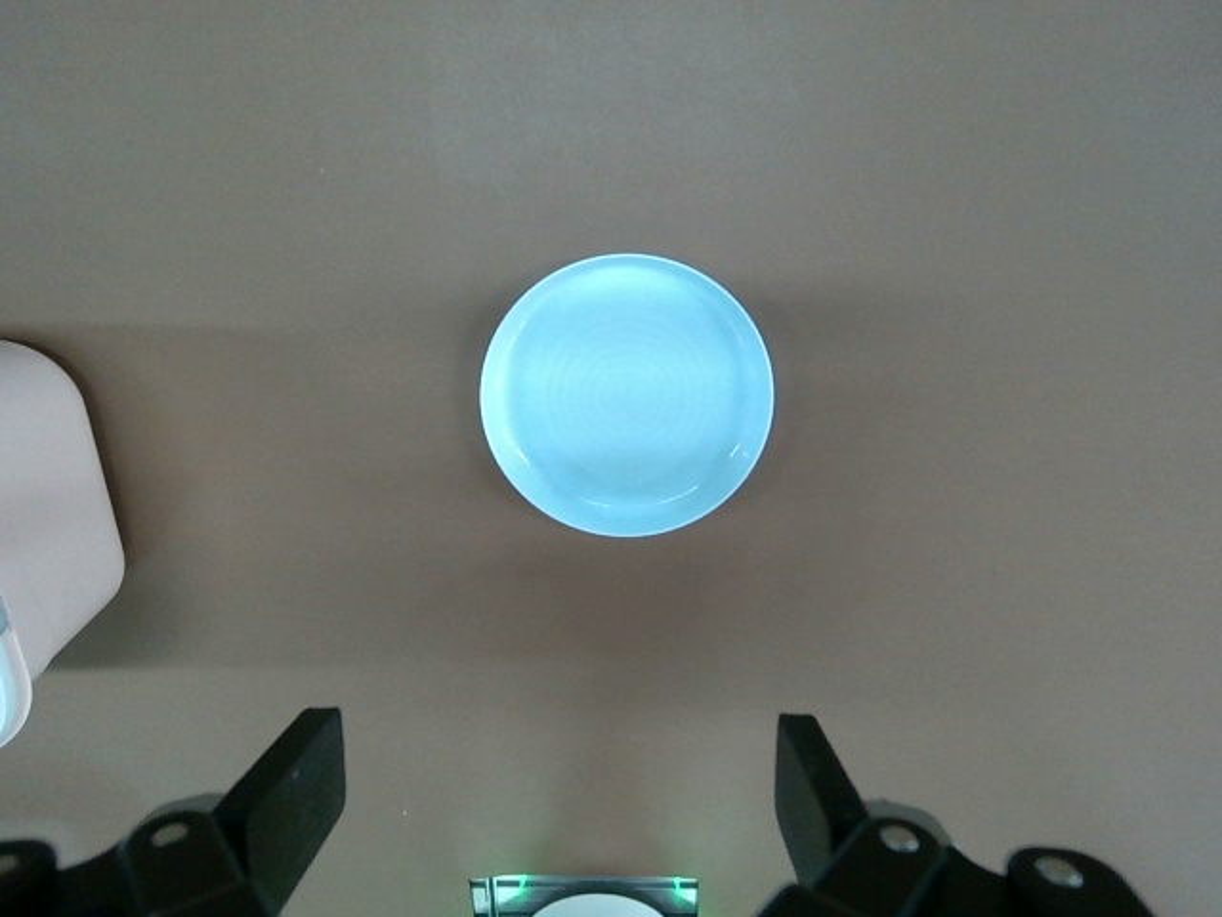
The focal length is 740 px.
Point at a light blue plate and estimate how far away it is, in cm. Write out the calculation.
Location: (625, 386)
Endpoints: (482, 395), (772, 395)
Apparent size = 772 - 482 = 290 px
Physical size: about 18.3 cm
Distance from the camera = focal length * physical size / apparent size = 740 * 18.3 / 290 = 46.7 cm
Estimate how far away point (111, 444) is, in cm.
49.6
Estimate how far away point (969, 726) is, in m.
0.576
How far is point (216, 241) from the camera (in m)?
0.449
